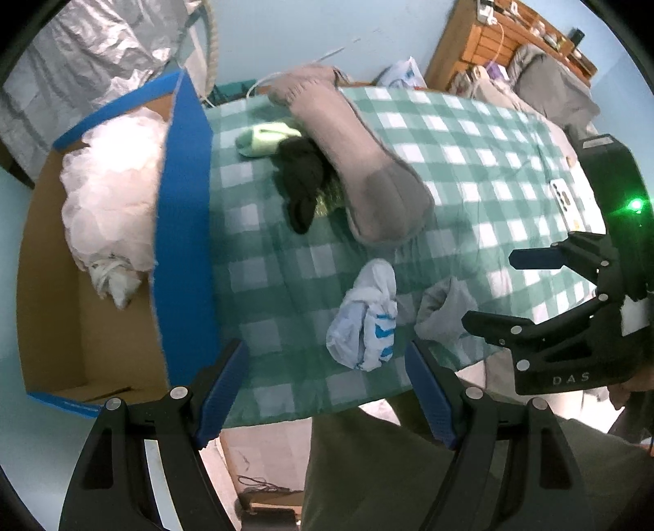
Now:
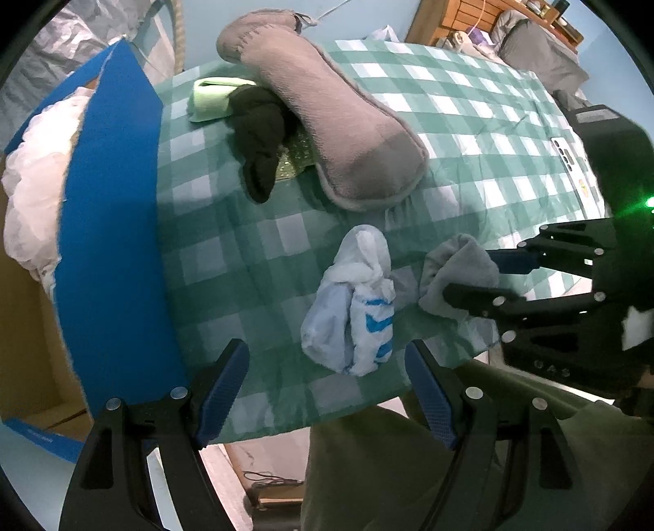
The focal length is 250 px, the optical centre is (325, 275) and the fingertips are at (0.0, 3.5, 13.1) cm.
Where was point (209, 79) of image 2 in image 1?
[264, 125]
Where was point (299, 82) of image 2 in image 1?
[338, 141]
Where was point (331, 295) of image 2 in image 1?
[351, 309]
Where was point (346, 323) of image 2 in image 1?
[360, 331]
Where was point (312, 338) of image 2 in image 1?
[335, 339]
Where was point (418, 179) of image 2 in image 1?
[424, 223]
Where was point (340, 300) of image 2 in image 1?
[357, 313]
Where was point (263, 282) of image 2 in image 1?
[297, 295]
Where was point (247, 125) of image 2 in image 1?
[294, 171]
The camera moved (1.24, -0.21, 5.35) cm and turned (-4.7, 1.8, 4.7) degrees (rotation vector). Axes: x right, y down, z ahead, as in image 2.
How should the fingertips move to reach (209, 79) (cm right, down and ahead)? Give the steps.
In image 1: (264, 125)
Lens distortion: too large to triangulate
Estimated depth ≈ 12.2 cm
Right of the camera ≈ -8.2 cm
Down from the camera ≈ -13.9 cm
Offset = (right, down, depth) - fingertips = (-8.2, -13.9, 12.2) - (0.0, 3.5, 13.1) = (-8.2, -17.4, -0.9) cm
Between the fingers? no
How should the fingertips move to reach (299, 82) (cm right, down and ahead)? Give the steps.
In image 1: (338, 141)
Lens distortion: too large to triangulate
Estimated depth ≈ 12.7 cm
Right of the camera ≈ -1.6 cm
Down from the camera ≈ -12.6 cm
Offset = (right, down, depth) - fingertips = (-1.6, -12.6, 12.7) - (0.0, 3.5, 13.1) = (-1.6, -16.1, -0.4) cm
Between the fingers? no
